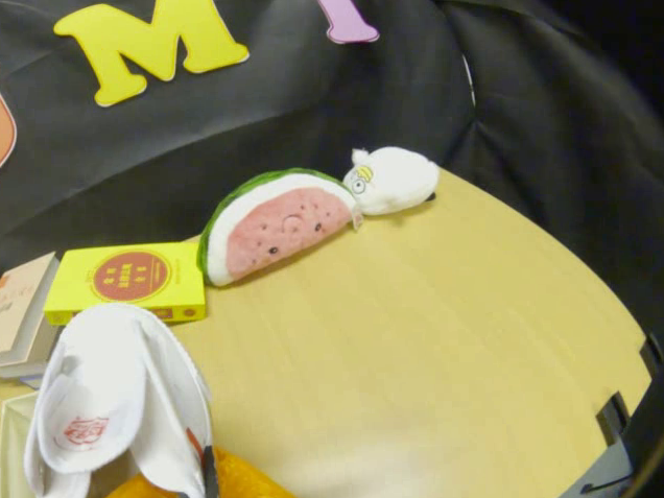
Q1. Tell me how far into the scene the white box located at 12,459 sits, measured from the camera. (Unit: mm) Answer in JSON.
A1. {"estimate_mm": 141}

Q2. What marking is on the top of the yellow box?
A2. A red circle with yellow characters

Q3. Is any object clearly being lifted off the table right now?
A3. Not that can be seen

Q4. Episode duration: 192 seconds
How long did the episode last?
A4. The episode lasted 192 seconds.

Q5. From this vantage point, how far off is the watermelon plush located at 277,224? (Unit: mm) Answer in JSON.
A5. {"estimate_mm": 529}

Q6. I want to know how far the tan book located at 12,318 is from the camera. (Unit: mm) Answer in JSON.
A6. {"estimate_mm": 341}

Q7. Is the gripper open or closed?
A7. Can't tell from this view

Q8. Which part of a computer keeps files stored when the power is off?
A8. The hard drive or SSD

